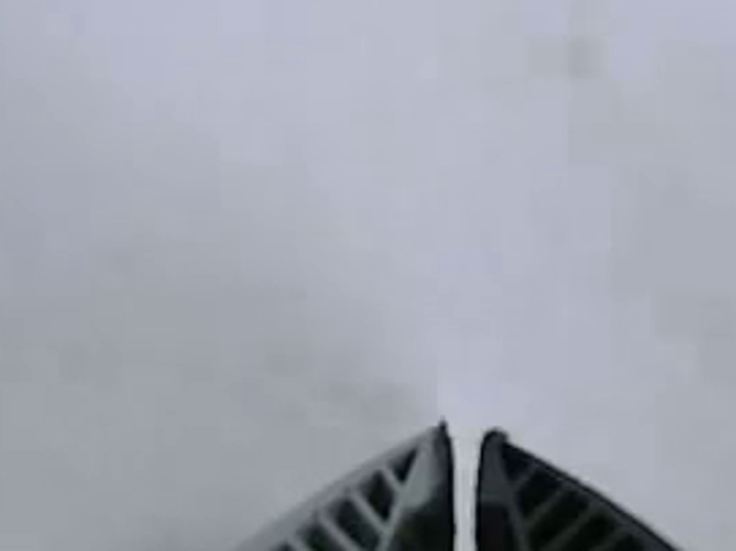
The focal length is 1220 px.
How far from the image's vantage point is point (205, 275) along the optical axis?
6.31 inches

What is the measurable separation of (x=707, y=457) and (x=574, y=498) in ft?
0.144

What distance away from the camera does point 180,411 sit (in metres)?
0.159

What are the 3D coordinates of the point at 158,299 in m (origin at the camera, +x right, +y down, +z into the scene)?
(-0.026, 0.003, 0.161)

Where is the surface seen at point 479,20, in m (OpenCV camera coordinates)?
(0.015, -0.034, 0.160)

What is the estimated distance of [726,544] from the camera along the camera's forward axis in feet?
0.493

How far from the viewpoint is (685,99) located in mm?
156

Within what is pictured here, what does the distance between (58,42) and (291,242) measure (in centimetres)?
4.0

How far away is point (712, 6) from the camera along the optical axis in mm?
157

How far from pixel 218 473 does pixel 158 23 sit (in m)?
0.059

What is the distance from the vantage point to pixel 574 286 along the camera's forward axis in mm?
155

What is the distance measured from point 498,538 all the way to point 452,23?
7.4 cm

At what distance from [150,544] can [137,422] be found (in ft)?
0.050

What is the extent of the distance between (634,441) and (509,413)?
0.016 metres

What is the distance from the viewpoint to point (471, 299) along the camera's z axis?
15.6 centimetres

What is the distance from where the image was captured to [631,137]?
0.513ft

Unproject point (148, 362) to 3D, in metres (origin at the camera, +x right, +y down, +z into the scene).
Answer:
(-0.027, 0.011, 0.160)

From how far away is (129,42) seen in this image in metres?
0.164
